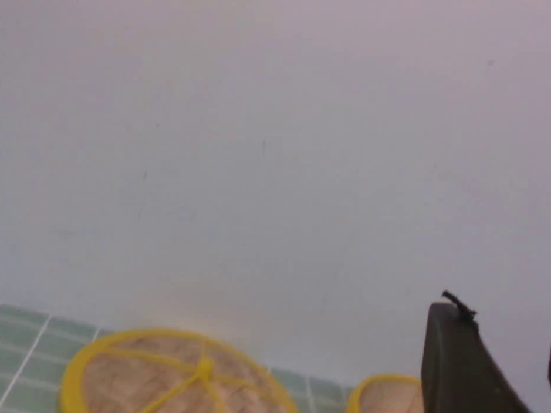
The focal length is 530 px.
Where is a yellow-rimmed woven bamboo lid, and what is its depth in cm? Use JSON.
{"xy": [146, 371], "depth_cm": 46.7}
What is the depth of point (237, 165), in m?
0.530
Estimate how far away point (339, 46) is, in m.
0.501
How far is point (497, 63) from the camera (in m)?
0.537
